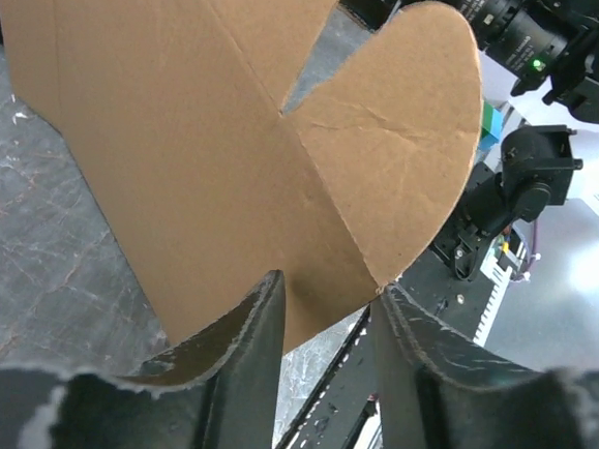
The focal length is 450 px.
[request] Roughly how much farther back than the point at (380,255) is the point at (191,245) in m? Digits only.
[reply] 0.105
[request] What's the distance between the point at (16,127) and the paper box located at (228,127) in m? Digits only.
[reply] 0.288
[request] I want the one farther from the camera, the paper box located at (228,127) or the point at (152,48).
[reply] point at (152,48)
